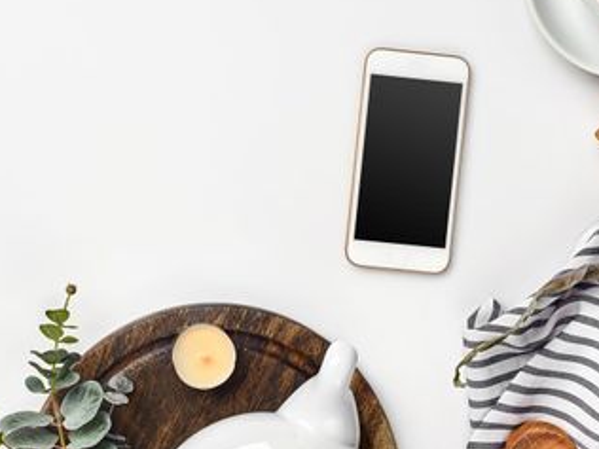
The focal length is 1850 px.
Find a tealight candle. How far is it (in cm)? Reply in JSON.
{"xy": [203, 357], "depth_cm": 114.3}
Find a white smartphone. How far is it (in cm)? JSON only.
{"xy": [406, 160], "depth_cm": 116.1}
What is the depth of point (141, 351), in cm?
114.9
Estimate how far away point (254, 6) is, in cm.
116.4
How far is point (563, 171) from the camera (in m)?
1.180
